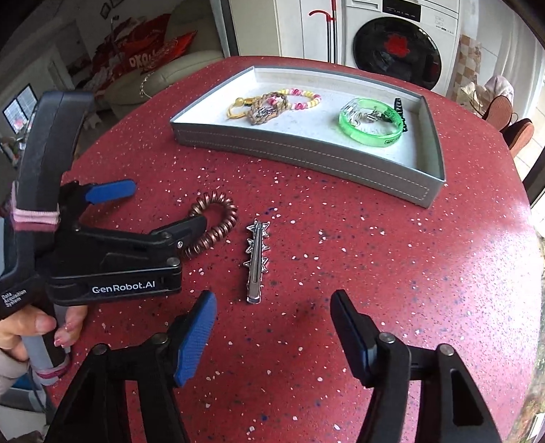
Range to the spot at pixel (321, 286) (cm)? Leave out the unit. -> 13.9
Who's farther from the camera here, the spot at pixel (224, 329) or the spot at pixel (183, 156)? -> spot at pixel (183, 156)
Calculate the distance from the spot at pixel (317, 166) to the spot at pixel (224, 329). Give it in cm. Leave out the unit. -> 15.2
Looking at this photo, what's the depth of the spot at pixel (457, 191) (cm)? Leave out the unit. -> 17.4
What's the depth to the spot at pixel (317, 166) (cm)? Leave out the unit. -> 19.2
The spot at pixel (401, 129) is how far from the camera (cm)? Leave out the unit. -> 19.6
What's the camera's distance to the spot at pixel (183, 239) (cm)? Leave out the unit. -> 13.8
